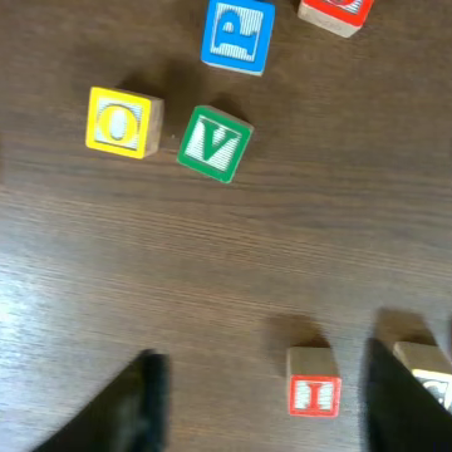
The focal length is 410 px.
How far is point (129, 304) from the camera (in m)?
0.266
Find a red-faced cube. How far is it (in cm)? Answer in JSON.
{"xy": [315, 381], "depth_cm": 24.0}
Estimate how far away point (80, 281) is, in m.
0.263
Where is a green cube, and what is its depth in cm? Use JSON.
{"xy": [217, 132], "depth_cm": 20.2}
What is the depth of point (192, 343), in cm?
27.2
